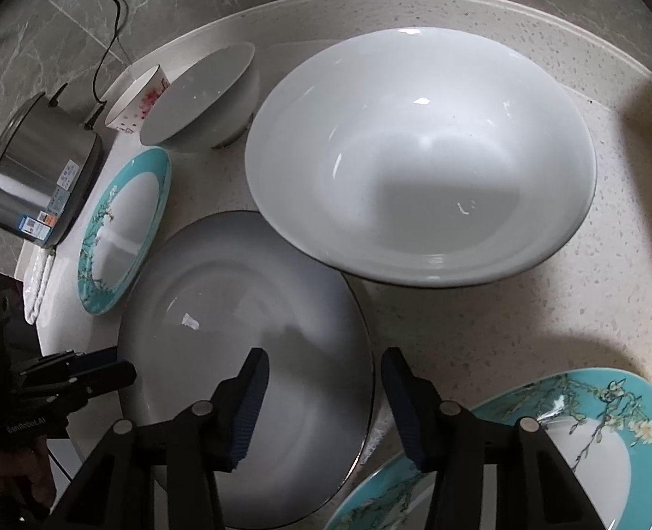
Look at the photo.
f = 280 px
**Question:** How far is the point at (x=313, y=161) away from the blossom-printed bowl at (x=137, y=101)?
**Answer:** Approximately 0.302m.

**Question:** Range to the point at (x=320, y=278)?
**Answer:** Approximately 0.147m.

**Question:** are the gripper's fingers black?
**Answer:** yes, they're black

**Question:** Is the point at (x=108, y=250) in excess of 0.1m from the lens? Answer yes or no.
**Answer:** Yes.

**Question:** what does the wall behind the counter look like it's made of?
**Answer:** it looks like grey stone or ceramic tile.

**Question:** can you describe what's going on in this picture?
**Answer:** a gripper is reaching over a pale speckled countertop with several bowls and plates spread out on it. there's a big white bowl, a large grey plate and a couple of teal-rimmed plates with floral designs. a metallic appliance sits off to the left, near a grey tiled wall.

